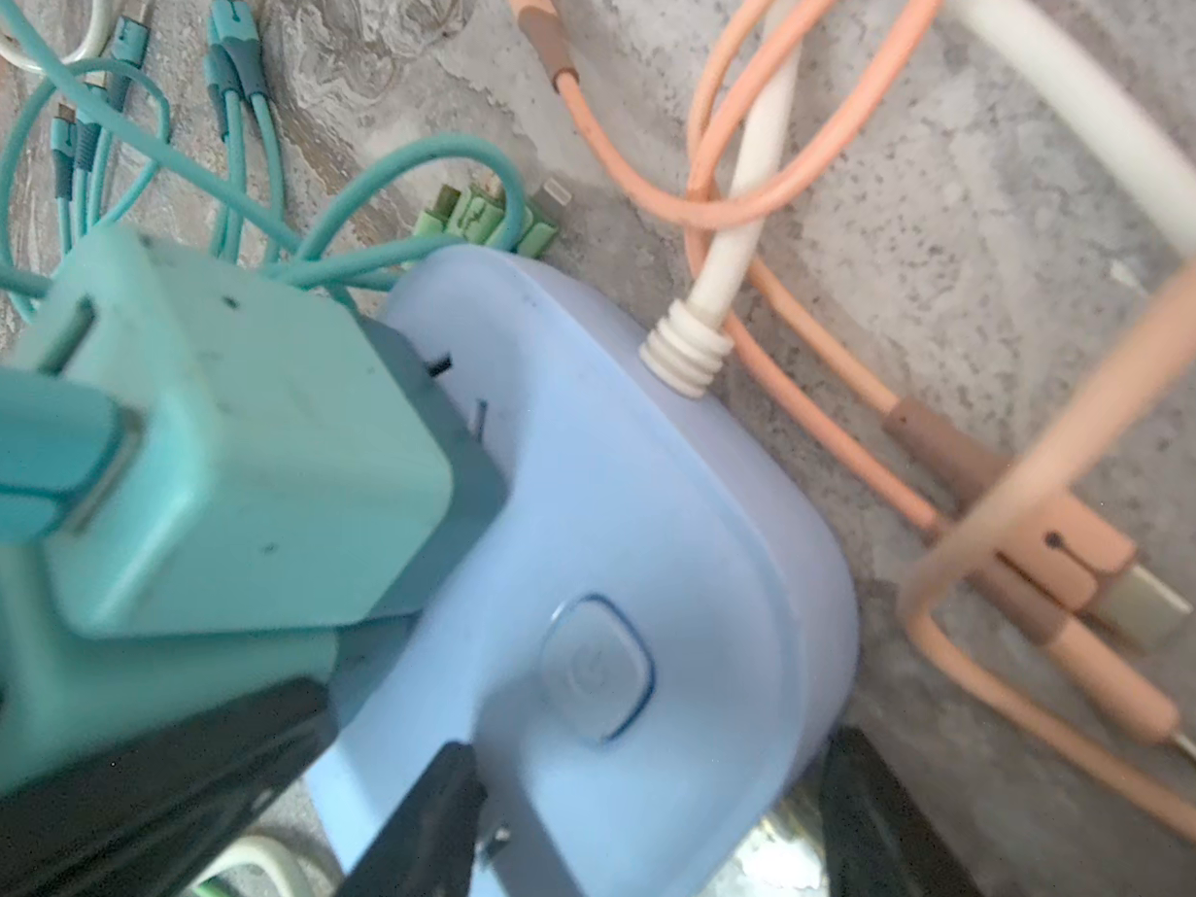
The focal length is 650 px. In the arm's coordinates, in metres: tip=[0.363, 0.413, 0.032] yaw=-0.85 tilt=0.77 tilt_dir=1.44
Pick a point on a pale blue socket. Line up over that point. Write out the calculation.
Pale blue socket: pixel (638, 488)
Spot straight below the gripper: (630, 774)
Gap right in the image ≈ 0.007 m
Gap up in the image ≈ 0.039 m
Image right, in the arm's axes = (cos(yaw), sin(yaw)) = (cos(-0.85), sin(-0.85)) = (0.660, -0.751)
Image up, in the arm's axes = (-sin(yaw), cos(yaw)) = (0.751, 0.660)
Move = gap right × image right + gap up × image up = 0.007 × (0.660, -0.751) + 0.039 × (0.751, 0.660) = (0.034, 0.020) m
New position = tip + move = (0.363, 0.413) + (0.034, 0.020) = (0.397, 0.433) m
Distance to move = √(0.034² + 0.020²) = 0.039 m
Lined up before moving (within 0.02 m)? 0.039 ≥ 0.02, so no
